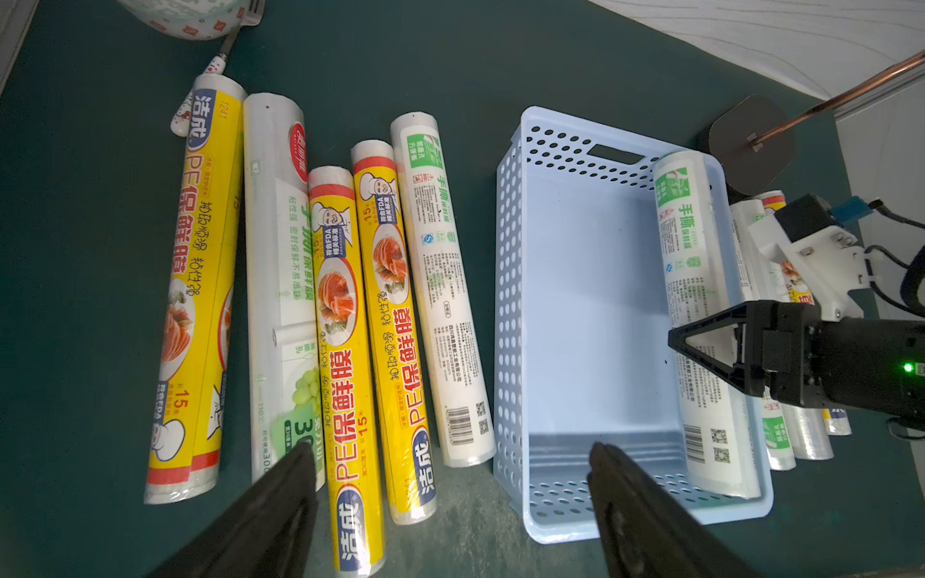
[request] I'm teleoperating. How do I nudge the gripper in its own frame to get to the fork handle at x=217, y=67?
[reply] left: 222 millimetres, then up: 117 millimetres, then forward: 286 millimetres
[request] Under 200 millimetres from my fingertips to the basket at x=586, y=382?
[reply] no
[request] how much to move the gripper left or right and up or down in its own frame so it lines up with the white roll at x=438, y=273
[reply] left: 17 millimetres, then down: 36 millimetres
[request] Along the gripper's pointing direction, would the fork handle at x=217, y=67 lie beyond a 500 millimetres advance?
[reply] no
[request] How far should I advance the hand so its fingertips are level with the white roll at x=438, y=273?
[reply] approximately 193 millimetres
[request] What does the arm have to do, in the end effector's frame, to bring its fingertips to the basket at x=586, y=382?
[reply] right: 136 millimetres, then down: 160 millimetres, then forward: 200 millimetres
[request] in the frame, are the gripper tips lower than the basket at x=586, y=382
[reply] yes
